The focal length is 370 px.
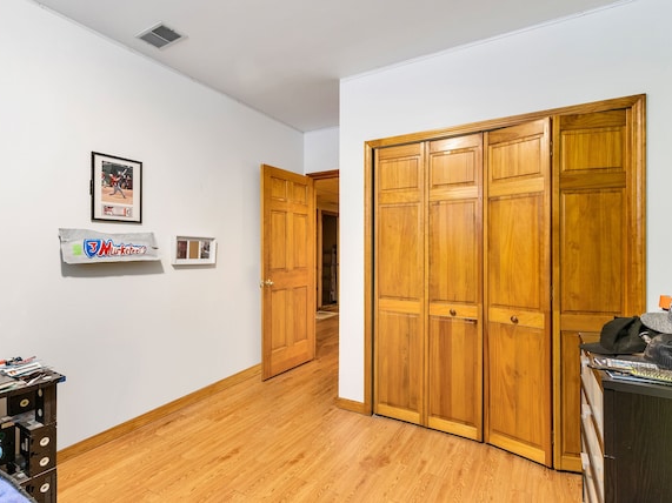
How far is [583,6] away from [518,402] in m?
2.35

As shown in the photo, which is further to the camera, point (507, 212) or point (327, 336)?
point (327, 336)

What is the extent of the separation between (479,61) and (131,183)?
2.53 metres

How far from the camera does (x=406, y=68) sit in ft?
9.04

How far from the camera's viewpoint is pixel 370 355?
9.33 feet

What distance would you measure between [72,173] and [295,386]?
2.49 m

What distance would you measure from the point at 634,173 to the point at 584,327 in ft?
2.85

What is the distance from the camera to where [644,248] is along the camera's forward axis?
2008mm

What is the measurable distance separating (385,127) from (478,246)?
44.4 inches

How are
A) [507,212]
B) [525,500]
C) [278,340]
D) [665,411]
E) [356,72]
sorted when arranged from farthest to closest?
[278,340] > [356,72] > [507,212] > [525,500] > [665,411]

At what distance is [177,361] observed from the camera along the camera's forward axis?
9.49 feet

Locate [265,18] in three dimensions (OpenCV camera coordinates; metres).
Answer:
(-0.43, -1.42, 2.22)

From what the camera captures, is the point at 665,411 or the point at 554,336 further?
the point at 554,336

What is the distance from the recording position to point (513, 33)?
7.82 ft

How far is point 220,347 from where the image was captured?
3305 mm

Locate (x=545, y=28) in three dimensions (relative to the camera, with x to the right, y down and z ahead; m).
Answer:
(1.28, -1.36, 2.30)

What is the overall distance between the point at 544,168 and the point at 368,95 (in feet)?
4.60

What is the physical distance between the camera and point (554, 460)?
215cm

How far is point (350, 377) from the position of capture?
296 centimetres

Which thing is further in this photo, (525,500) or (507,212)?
(507,212)

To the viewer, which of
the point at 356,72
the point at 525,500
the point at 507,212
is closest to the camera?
the point at 525,500

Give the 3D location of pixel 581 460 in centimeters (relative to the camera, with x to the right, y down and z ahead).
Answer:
(124, 105, 191)

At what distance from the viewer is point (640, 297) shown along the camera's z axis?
2002 millimetres
